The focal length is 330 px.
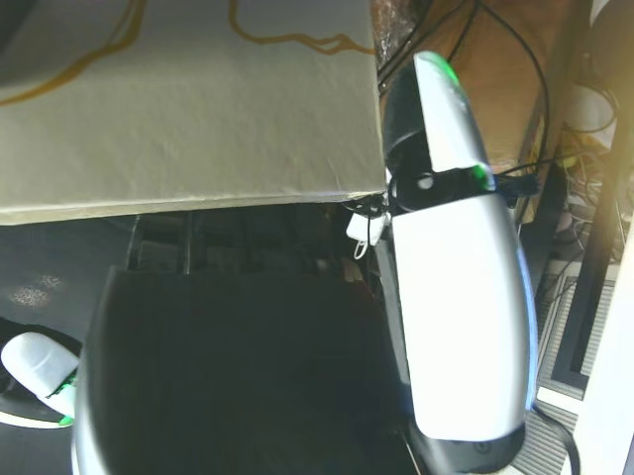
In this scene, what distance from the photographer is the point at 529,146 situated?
1.565 feet
